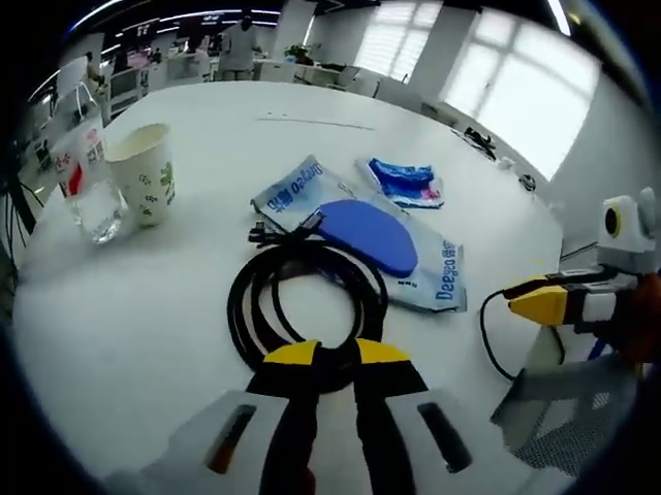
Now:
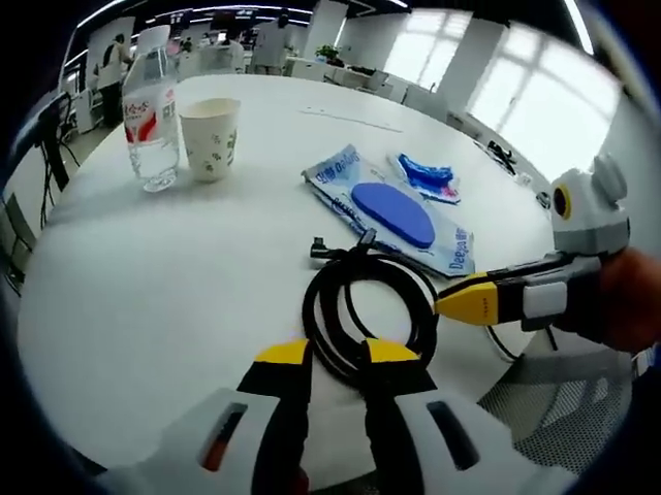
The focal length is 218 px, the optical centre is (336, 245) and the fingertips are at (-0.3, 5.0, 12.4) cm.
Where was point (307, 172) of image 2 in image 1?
[256, 201]
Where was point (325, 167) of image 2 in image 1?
[279, 190]
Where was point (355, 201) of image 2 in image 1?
[318, 230]
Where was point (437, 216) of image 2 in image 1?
[419, 229]
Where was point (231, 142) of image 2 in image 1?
[166, 178]
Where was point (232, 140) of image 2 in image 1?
[167, 175]
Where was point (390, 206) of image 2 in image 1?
[362, 229]
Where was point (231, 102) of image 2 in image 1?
[162, 129]
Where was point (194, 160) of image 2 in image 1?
[131, 204]
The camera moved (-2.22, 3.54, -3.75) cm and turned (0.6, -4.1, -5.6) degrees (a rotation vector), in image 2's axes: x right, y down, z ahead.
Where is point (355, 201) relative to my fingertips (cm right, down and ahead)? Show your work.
Same point in image 1: (318, 230)
Lens distortion: small
Corrected for the turn = (318, 230) rotated by (-0.6, 4.1, 5.6) degrees = (335, 231)
Parallax in y = 231 - 201 = 30 px
Pixels from centre = 231 - 245 = -14 px
Depth = (focal length * move down - pixels from centre * move ahead) / parallax = (218 * 3.54 - (-14) * (-3.75)) / 30 = (771.72 - 52.5) / 30 = 719.22 / 30 = 24.0 cm
Right of the camera ≈ 2.1 cm
Down from the camera ≈ -5.0 cm
From the fingertips = (right, down, depth) - fingertips = (2.1, -5.0, 24.0) - (-0.3, 5.0, 12.4) = (2.4, -10.0, 11.6) cm
Between the fingers? no
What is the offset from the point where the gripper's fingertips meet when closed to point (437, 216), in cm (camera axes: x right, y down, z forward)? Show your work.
Same point in image 1: (419, 229)
Lens distortion: too large to triangulate
Depth by eye ≈ 27.3 cm
Right of the camera ≈ 13.7 cm
Down from the camera ≈ -4.1 cm
From the fingertips = (right, down, depth) - fingertips = (13.7, -4.1, 27.3) - (-0.3, 5.0, 12.4) = (14.0, -9.1, 14.9) cm
Between the fingers? no
